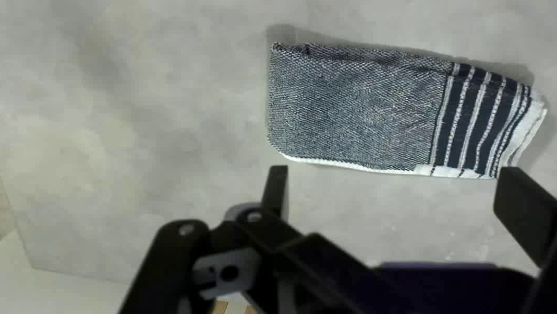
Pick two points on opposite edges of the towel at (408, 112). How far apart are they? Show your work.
Real span ≈ 33.6 cm
Endpoints: (268, 101), (540, 123)
Apparent span = √((540 - 268)² + (123 - 101)²) = 273 px
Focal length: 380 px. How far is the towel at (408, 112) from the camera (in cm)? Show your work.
Depth = focal length × real span / apparent span = 380 × 33.6 / 273 = 46.8 cm
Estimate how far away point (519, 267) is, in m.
0.639
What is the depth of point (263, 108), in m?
0.545
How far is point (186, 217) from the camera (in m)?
0.669
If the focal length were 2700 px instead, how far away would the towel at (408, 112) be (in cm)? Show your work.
Depth = focal length × real span / apparent span = 2700 × 33.6 / 273 = 332.3 cm
